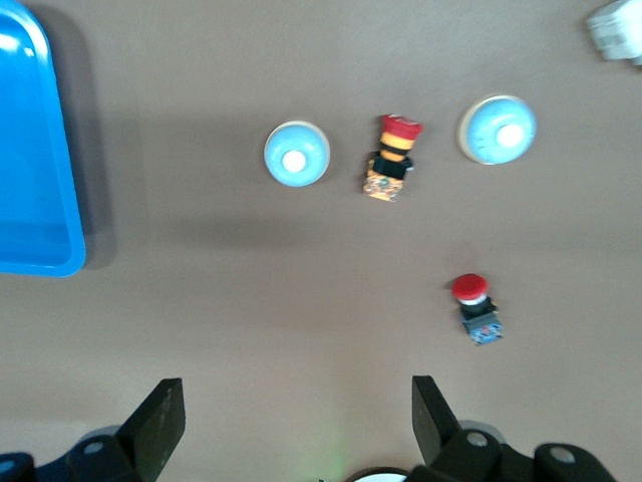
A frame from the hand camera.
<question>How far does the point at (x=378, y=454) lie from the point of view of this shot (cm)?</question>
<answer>55.4 cm</answer>
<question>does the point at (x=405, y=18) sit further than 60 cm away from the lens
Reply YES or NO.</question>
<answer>NO</answer>
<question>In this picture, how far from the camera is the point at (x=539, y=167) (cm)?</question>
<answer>38.8 cm</answer>
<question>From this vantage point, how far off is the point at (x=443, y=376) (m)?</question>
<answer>0.494 m</answer>
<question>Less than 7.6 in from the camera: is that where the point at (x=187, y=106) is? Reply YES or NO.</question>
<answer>NO</answer>
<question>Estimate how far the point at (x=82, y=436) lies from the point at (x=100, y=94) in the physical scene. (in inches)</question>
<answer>19.0 in</answer>
